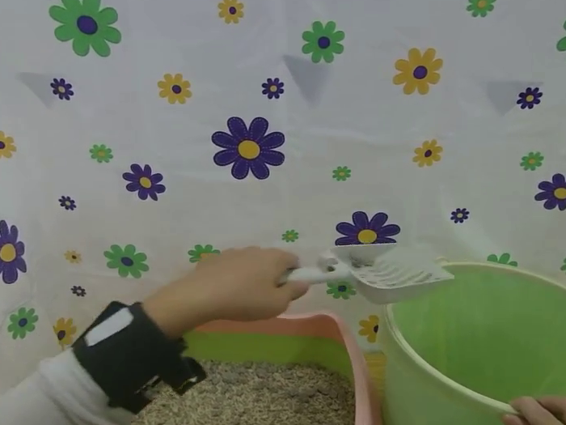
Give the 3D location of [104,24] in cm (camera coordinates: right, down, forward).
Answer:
(-20.4, -23.8, 50.4)

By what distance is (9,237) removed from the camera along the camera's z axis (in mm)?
609

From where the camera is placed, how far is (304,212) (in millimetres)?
621

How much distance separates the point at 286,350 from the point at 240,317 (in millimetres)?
431

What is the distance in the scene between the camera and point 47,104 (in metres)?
0.559

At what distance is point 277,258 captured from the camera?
1.172ft

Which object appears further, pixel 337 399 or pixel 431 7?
pixel 337 399

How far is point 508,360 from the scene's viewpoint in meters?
0.527

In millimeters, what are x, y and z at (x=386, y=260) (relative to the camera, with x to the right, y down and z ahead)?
(128, 67, 503)

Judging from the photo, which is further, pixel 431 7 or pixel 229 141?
pixel 229 141

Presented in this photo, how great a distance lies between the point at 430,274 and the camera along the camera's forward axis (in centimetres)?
44.7

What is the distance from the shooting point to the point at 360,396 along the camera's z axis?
0.470 metres

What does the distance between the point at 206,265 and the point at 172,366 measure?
0.297 feet

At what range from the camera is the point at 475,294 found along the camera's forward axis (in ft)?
1.766

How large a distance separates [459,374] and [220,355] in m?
0.388

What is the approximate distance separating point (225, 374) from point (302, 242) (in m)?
0.278

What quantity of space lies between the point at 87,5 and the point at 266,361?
0.607 metres

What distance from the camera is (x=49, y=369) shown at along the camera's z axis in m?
0.252

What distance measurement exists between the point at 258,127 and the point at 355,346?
1.147 ft

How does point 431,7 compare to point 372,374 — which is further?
point 372,374

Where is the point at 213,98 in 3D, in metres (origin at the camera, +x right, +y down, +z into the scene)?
(-0.085, -0.157, 0.535)
